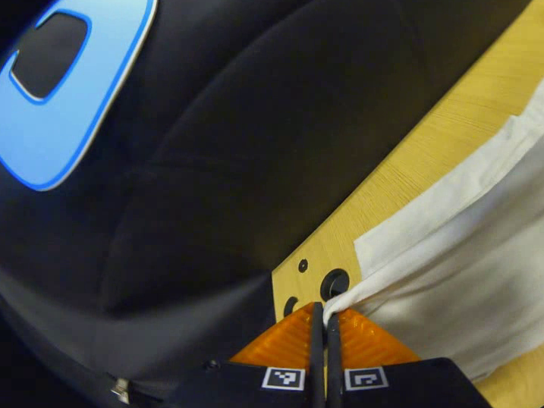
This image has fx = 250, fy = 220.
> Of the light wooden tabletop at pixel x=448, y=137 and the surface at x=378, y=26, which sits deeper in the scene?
The light wooden tabletop at pixel x=448, y=137
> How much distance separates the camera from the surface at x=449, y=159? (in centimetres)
21.5 centimetres
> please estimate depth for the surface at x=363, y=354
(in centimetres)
7.2 centimetres
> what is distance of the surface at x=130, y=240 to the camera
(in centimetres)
27.9 centimetres
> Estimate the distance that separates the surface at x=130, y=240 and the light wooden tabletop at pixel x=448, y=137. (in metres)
0.429 metres
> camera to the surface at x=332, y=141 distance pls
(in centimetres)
26.2 centimetres
